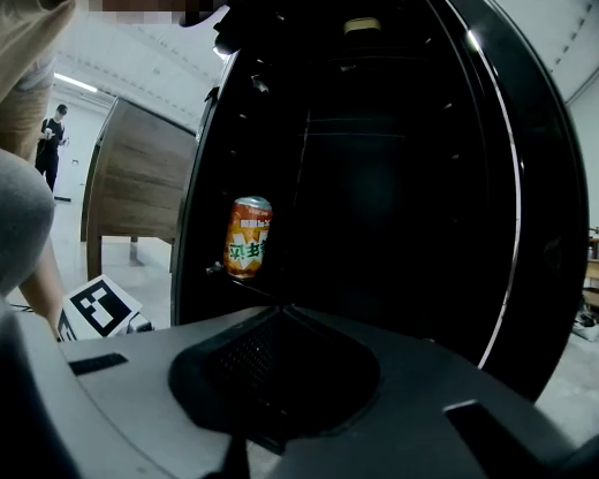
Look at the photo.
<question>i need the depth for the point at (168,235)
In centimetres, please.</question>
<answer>65.9 centimetres</answer>
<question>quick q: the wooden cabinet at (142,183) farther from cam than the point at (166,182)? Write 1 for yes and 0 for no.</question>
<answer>0</answer>
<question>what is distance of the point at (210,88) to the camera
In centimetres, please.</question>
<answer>235.7 centimetres</answer>
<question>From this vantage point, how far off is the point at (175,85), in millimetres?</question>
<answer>2117 millimetres</answer>
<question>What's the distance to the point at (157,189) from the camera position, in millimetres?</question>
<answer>570 millimetres</answer>
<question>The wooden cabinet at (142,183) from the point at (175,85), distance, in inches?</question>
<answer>145.1 inches</answer>
